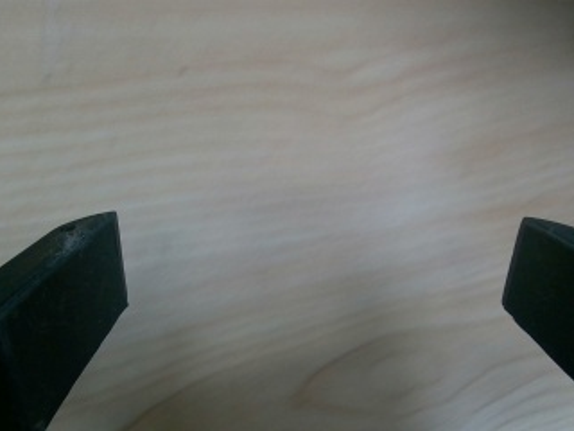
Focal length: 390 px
Looking at this photo, what's the depth of point [234, 214] in cm? Reply in plain English.
The depth is 13.6 centimeters.
Is the distance from the camera to point [4, 103] greater than the distance to point [180, 43]? Yes or no?
no
From the camera, how far is point [503, 272] in cm? Reply in plain English.
13.4 centimeters.
Estimate how far from the lens point [447, 334] is. Give it in cm. Reply in plain English.
I'd estimate 12.3 centimeters.
What distance separates point [413, 388] from the camera in cm? Reply in plain English.
About 11.4 centimeters from the camera.
